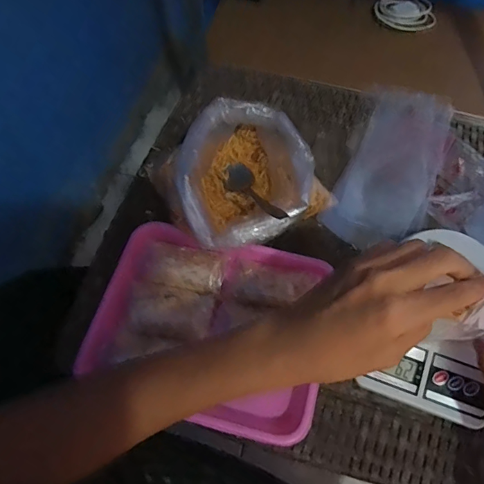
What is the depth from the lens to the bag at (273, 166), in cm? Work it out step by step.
Edge pixels: (174, 220), (307, 144)
True size parallel to the image plane ≈ 16.6 cm
Size in pixels = √((307 - 174)² + (220 - 144)²) = 153 px
Focal length ≈ 440 px
Distance = focal length × true size / size in pixels = 440 × 16.6 / 153 = 47.7 cm
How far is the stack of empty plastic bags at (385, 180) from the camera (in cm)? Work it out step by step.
Edge pixels: (429, 94), (357, 249)
True size parallel to the image plane ≈ 21.2 cm
Size in pixels = √((429 - 357)² + (249 - 94)²) = 171 px
Distance = focal length × true size / size in pixels = 440 × 21.2 / 171 = 54.5 cm
